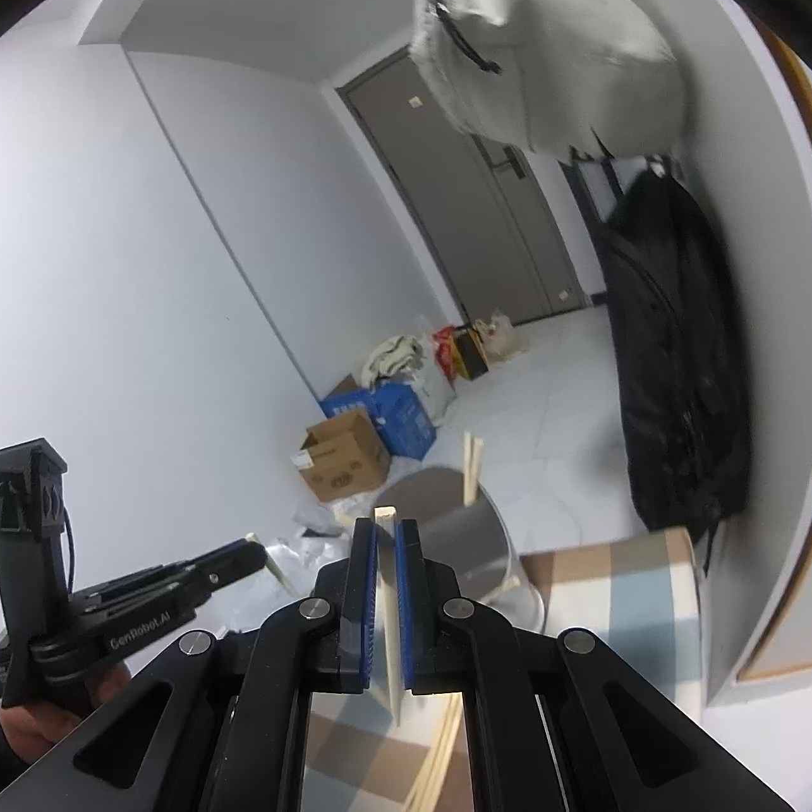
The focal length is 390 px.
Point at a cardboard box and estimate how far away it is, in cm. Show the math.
Location: (342, 459)
Opposite edges: (302, 475), (381, 441)
Size in the image = sqrt((381 - 302)**2 + (475 - 441)**2) = 86 px
Actual size ~ 30.1 cm
Depth = focal length * actual size / size in the image = 390 * 30.1 / 86 = 136.5 cm
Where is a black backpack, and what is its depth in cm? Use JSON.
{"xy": [672, 305], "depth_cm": 26.7}
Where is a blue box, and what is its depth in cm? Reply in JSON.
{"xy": [399, 416], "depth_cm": 150.1}
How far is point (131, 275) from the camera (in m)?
0.970
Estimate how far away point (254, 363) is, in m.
1.339
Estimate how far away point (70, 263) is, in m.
0.797
